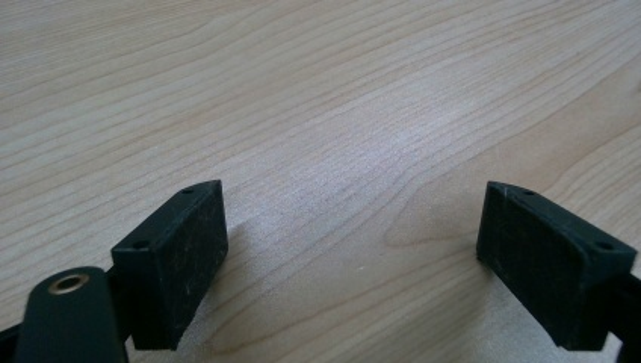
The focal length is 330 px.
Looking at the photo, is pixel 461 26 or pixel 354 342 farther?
pixel 461 26

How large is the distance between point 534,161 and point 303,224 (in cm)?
8.8

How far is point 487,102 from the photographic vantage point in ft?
0.434

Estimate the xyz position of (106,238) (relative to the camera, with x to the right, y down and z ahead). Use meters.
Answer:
(-0.068, 0.018, 0.104)

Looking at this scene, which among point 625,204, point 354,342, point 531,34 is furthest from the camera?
point 531,34

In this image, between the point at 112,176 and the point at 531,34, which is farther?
the point at 531,34

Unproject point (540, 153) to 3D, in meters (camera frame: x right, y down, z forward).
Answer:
(0.082, -0.010, 0.121)

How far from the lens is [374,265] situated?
0.101m

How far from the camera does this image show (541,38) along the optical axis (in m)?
0.151

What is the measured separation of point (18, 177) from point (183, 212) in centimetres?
8.6

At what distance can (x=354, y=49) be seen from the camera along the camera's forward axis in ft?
0.481

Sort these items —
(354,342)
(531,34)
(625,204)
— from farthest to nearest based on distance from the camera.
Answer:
(531,34) > (625,204) > (354,342)

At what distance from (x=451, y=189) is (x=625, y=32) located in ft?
0.407

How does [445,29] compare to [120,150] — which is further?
[445,29]

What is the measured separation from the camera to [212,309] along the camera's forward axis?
0.094 meters

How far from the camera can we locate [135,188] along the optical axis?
0.370 feet

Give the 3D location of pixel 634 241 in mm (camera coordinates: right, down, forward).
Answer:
(102, 20, 105)

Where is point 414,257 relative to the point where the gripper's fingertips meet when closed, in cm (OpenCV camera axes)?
(1.9, 1.7, -1.0)

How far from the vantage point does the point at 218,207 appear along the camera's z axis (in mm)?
87

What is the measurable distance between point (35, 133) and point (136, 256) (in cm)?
10.2

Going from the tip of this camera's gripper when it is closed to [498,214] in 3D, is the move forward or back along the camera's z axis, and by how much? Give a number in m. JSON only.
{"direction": "back", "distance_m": 0.031}

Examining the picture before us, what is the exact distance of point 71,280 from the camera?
0.202 feet

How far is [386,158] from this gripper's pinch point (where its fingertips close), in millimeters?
21

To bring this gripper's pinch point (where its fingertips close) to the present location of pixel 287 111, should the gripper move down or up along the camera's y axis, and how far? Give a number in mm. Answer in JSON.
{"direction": "up", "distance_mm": 34}

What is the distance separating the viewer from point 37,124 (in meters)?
0.125

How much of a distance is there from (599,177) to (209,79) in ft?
0.504
